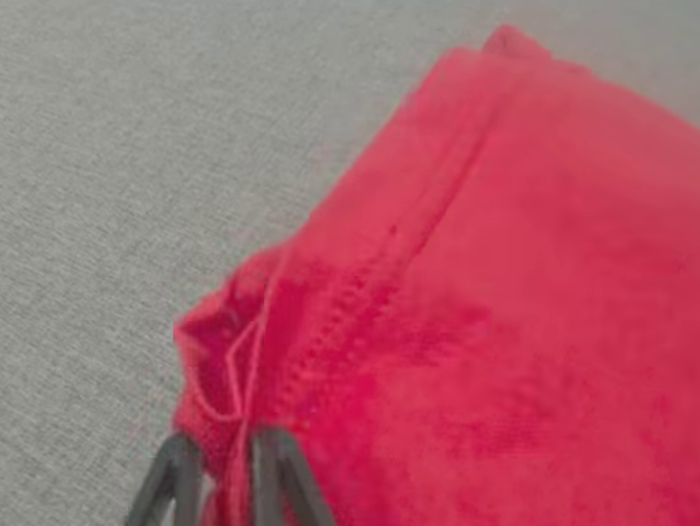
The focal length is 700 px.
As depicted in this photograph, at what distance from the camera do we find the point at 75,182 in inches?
8.59

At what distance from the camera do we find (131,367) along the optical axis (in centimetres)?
16.7

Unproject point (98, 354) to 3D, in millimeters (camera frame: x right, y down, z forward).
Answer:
(-65, 23, 172)

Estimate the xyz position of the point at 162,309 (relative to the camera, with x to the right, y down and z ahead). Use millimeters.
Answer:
(-49, 11, 179)

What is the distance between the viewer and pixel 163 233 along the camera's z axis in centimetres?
19.8

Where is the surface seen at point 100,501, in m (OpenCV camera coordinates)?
(-0.056, 0.053, 0.145)

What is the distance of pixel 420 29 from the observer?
0.25 m

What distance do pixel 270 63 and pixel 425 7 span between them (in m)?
0.06

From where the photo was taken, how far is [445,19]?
25.5cm

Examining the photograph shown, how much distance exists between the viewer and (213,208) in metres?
0.20

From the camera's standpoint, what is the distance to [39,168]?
226 mm

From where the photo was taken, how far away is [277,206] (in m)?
0.20

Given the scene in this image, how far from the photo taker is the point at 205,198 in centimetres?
20.6
